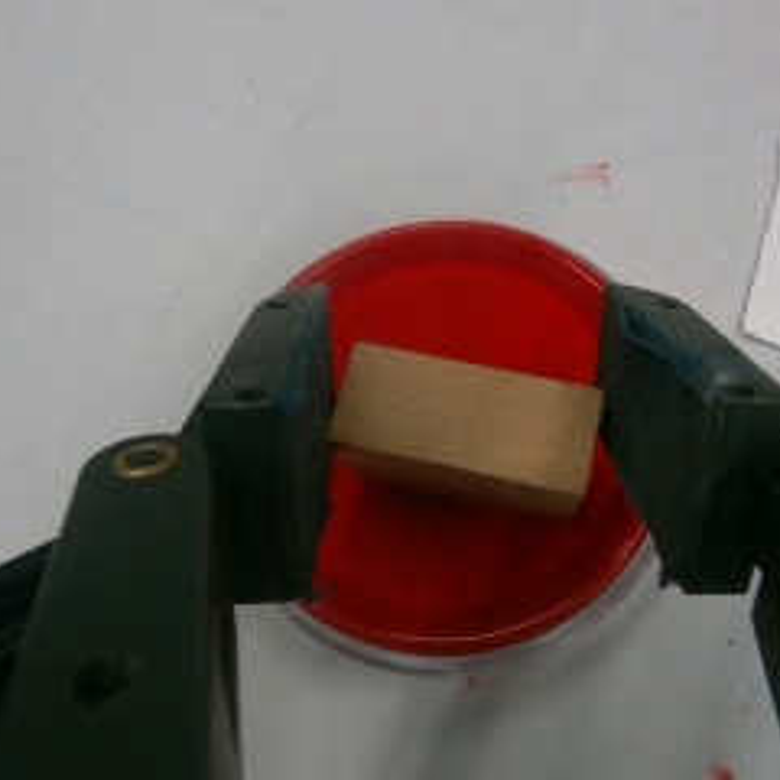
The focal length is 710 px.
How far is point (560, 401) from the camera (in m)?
0.087
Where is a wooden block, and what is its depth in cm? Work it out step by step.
Pixel: (456, 430)
Edges: (335, 406), (590, 456)
Apparent size = √((590 - 335)² + (456 - 406)²) = 260 px
Real size ≈ 3.2 cm
Depth = focal length · real size / apparent size = 710 · 3.2 / 260 = 8.7 cm
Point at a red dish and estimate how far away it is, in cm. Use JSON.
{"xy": [450, 580], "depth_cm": 11.0}
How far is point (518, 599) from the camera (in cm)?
10.8
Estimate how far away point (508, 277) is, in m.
0.128
